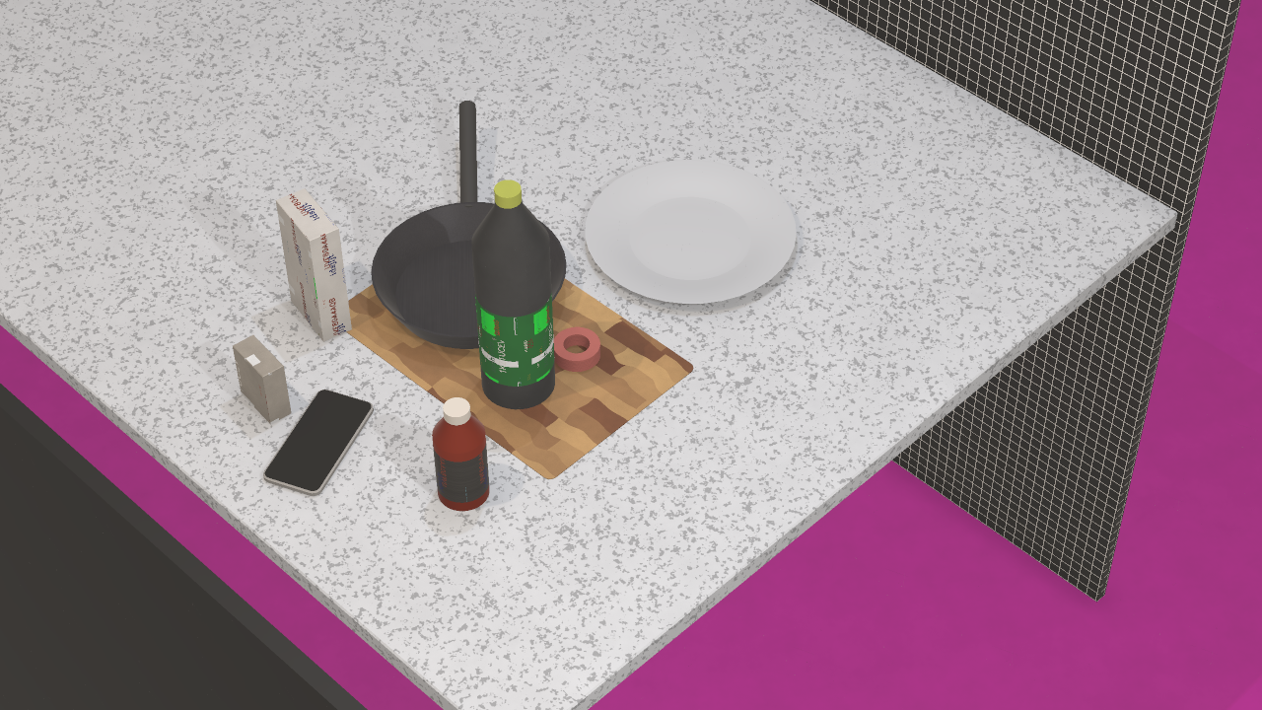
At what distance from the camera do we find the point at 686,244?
2.95 metres

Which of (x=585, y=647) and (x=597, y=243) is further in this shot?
(x=597, y=243)

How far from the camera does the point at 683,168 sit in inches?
119.36

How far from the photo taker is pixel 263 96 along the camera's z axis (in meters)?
3.16

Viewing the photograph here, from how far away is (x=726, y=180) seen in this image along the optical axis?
9.902 feet

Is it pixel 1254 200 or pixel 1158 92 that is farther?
pixel 1254 200

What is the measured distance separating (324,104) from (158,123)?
22.4cm

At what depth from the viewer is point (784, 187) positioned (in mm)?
3028

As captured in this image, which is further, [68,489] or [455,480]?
[455,480]

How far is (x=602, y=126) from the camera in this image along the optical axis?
10.217 ft

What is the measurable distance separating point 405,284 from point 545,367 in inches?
10.56

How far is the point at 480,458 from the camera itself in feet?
8.53

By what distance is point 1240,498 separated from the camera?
3707 millimetres

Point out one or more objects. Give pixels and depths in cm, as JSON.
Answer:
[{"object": "phone", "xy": [318, 443], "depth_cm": 271.0}]

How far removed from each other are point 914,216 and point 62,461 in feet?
3.77

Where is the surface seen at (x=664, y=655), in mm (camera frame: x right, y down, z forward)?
(50, 451, 3497)

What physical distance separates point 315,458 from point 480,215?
1.396 feet

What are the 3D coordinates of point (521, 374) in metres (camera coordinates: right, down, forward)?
(-0.128, 0.022, 2.713)
